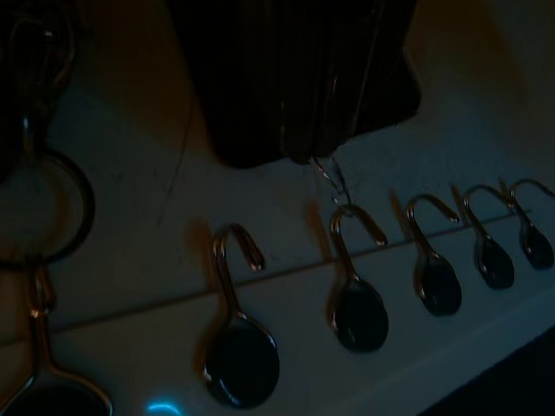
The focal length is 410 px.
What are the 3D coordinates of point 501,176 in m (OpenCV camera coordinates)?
(0.107, -0.015, 0.194)

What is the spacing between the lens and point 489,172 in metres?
0.190

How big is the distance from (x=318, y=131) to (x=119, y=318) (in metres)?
0.059

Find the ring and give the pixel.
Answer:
[332,182]

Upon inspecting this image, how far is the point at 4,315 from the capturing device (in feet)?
0.254

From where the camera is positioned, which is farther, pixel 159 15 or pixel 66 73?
pixel 159 15

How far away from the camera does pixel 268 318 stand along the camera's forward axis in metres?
0.107

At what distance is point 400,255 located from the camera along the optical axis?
14.0 centimetres

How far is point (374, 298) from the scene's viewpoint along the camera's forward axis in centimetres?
12.6

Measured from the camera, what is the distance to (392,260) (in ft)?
0.450

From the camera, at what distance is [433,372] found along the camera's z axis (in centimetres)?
13.6

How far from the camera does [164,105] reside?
0.363 feet

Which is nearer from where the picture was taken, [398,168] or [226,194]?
[226,194]

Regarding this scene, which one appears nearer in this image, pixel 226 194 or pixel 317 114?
pixel 317 114

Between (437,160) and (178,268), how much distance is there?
121mm

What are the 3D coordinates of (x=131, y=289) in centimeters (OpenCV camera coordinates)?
(-3.3, 1.9, 9.2)

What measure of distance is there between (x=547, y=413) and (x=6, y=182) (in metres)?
0.205

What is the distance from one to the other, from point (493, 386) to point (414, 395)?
44 millimetres
